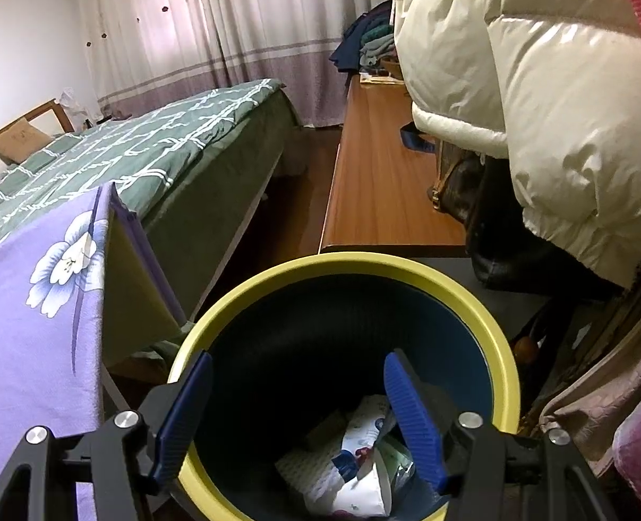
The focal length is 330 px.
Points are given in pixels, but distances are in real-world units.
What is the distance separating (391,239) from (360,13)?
254.5 centimetres

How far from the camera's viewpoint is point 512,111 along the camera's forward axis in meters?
0.138

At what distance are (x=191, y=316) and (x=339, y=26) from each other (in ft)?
7.917

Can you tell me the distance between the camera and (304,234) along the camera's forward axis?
5.191ft

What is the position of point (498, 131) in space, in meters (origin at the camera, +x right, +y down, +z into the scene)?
(0.121, -0.087, 0.185)

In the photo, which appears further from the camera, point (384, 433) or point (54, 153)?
point (54, 153)

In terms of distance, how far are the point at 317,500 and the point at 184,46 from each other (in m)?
3.185

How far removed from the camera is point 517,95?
0.129 meters

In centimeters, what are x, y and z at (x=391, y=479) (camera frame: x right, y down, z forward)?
(8.3, 24.1, 29.8)

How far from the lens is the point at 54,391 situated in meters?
0.138

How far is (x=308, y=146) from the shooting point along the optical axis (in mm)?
2426

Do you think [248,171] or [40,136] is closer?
[248,171]

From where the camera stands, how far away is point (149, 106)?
2.607 meters

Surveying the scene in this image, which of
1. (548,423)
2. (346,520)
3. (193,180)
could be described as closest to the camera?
(548,423)

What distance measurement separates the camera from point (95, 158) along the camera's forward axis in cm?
125.6

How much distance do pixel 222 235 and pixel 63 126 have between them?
8.313ft

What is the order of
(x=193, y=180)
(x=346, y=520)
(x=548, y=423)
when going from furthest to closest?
(x=193, y=180) > (x=346, y=520) > (x=548, y=423)

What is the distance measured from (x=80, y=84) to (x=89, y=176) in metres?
2.374

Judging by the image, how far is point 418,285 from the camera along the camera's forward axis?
0.253 metres

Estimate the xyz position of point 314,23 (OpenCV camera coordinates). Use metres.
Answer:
(-0.013, -1.889, 2.100)

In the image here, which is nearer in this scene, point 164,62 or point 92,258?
point 92,258

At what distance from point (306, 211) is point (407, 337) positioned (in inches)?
59.17

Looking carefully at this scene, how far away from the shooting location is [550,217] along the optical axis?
140 mm
